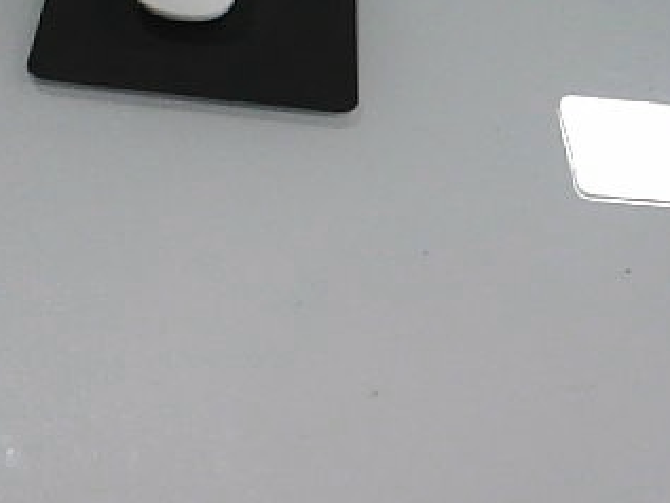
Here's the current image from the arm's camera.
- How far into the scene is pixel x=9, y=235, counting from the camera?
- 0.453 m.
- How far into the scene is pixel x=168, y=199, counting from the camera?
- 0.479 m.
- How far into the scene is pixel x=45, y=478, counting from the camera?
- 0.379 m.
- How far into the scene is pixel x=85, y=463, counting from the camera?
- 0.385 m.
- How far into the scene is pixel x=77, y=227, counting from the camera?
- 0.462 m.
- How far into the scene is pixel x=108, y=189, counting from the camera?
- 0.478 m.
